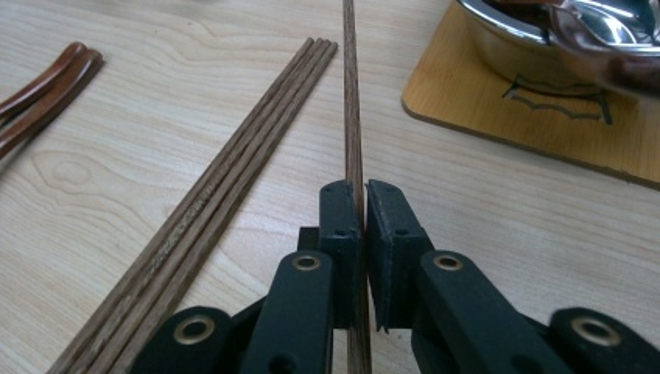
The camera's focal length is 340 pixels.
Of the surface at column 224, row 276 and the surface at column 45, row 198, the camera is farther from the surface at column 45, row 198.
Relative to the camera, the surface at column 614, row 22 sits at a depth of 17.3 cm.
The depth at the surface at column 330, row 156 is 16.4 cm.
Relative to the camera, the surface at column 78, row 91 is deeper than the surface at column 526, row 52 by 6.9 cm.
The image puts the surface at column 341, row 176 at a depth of 15.8 cm.
